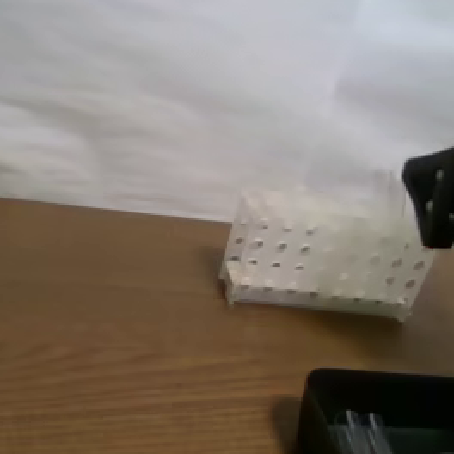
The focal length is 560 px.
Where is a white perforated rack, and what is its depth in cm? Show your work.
Position in the image: (324, 253)
Edges: (229, 239), (432, 259)
Apparent span = √((432 - 229)² + (259 - 239)²) = 204 px
Actual span ≈ 18.5 cm
Distance = focal length × actual span / apparent span = 560 × 18.5 / 204 = 50.8 cm
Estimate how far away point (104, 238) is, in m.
0.583
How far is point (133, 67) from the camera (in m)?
0.569
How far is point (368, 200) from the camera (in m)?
0.675
